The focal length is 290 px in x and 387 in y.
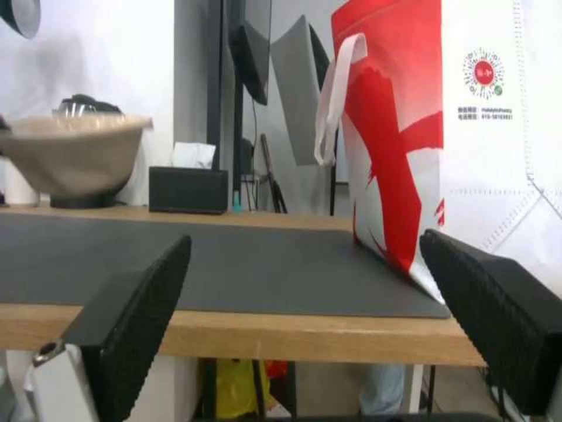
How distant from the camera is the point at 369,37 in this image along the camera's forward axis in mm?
355

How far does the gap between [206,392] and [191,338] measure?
102.6 centimetres

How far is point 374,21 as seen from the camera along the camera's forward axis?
349 millimetres

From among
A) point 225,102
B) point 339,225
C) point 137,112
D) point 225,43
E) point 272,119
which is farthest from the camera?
point 272,119

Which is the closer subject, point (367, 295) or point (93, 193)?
point (367, 295)

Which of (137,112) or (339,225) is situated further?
(137,112)

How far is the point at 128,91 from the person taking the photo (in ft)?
2.932

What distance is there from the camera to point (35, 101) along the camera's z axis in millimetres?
897

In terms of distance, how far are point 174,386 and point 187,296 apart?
0.755 metres

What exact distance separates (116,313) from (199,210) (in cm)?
76.6

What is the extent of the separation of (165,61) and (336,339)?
2.889 feet

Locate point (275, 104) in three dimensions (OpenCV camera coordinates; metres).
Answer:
(-0.084, -0.966, 3.208)

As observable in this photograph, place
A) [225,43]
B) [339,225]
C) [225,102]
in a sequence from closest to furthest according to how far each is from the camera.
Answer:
[339,225]
[225,43]
[225,102]

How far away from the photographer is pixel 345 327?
0.838 feet

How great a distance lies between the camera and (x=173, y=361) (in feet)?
2.971

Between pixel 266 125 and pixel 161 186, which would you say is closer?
pixel 161 186

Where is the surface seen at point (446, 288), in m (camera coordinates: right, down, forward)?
(0.063, 0.020, 0.108)

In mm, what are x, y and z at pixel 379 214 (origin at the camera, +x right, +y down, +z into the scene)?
(130, -3, 382)

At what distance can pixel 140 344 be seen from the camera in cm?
8.3

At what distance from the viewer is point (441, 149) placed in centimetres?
30.9

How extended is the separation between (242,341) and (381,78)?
281 mm

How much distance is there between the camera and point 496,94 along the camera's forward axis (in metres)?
0.307

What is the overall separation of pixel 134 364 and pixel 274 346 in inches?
7.11
